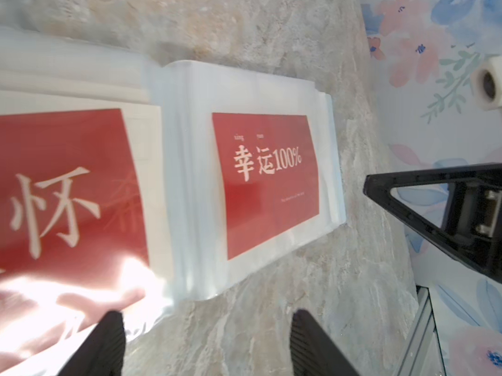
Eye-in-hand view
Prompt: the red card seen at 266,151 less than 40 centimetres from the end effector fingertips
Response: Yes

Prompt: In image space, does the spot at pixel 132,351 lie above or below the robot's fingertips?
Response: Below

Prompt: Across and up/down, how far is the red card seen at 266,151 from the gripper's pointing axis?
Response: Right: 4.7 centimetres / down: 3.3 centimetres

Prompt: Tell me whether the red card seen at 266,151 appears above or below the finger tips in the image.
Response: Above

